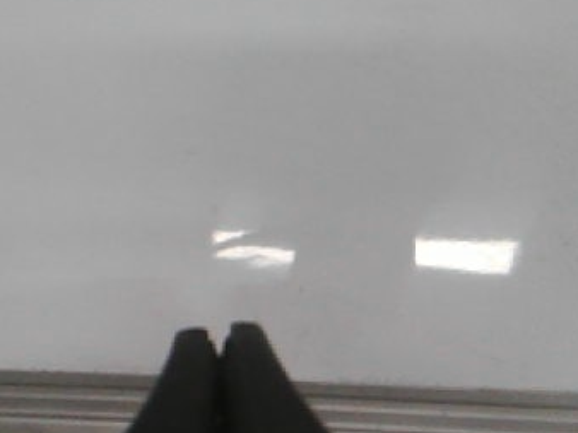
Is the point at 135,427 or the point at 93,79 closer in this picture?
the point at 135,427

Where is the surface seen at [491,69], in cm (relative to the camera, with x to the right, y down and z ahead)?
(3.9, -2.9, 16.6)

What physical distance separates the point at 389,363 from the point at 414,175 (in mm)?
39

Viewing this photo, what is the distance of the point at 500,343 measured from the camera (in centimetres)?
17.5

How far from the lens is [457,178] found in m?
0.169

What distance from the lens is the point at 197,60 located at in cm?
16.9

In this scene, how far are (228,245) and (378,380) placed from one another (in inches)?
1.64

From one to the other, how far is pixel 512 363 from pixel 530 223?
29mm

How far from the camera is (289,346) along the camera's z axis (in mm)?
177

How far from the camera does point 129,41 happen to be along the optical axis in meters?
0.170

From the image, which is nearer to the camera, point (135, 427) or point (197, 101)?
point (135, 427)

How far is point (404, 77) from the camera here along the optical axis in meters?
0.167

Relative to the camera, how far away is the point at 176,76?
0.170 m

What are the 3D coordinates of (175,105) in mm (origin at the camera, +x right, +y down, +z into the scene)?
(-24, -23, 171)

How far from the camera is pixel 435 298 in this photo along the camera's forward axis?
174 mm

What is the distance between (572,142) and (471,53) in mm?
26

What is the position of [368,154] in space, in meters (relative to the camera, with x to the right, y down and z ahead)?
(0.016, -0.012, 0.170)

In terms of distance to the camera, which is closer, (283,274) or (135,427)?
(135,427)

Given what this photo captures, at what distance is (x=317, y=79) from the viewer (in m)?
0.168

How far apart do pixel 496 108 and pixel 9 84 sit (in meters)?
0.100

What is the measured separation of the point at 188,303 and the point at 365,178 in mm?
46
